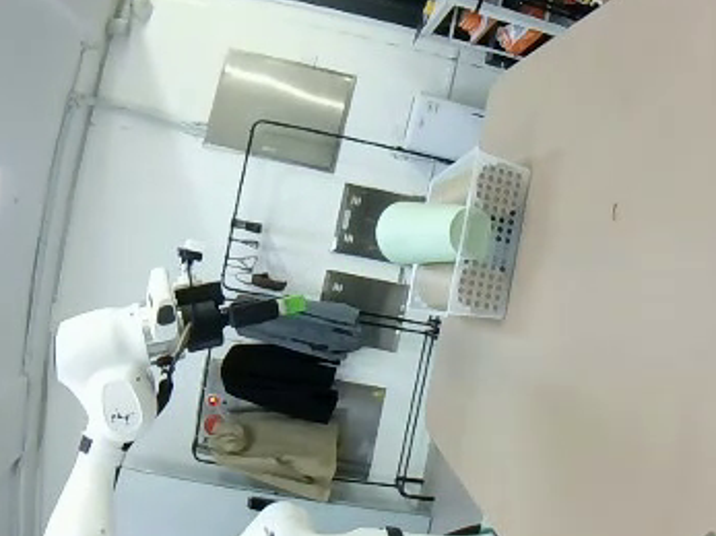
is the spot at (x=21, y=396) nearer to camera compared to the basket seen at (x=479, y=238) No
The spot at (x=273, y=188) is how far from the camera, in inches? 165.2
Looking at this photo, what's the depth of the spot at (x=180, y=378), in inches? 167.5
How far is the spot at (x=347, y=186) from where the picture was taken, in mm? 4220
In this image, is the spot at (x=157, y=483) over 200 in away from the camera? No
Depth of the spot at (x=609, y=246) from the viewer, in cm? 63.1
